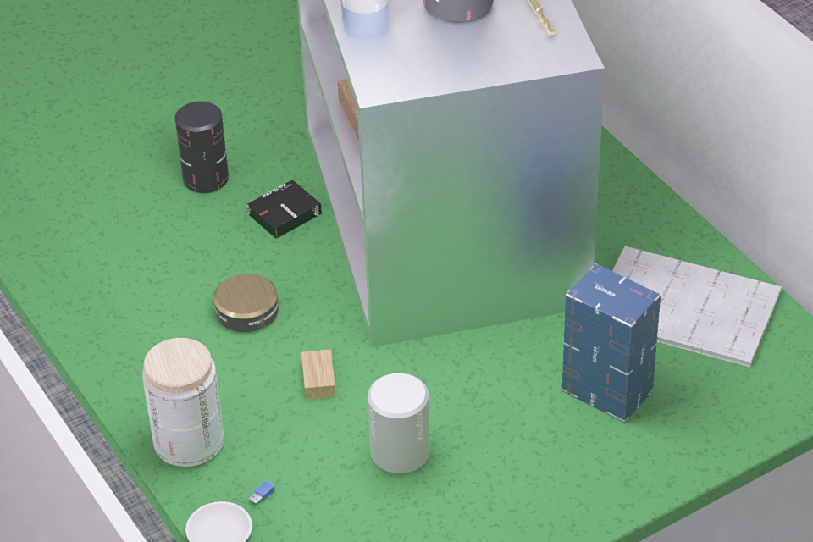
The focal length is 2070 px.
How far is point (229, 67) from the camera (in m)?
3.151
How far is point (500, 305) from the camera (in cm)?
271.6
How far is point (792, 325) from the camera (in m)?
2.726
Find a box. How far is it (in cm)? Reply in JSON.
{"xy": [284, 208], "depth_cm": 288.4}
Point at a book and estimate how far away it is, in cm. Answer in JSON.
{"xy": [703, 305], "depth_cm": 274.3}
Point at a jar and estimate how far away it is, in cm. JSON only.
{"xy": [183, 402], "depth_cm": 248.7}
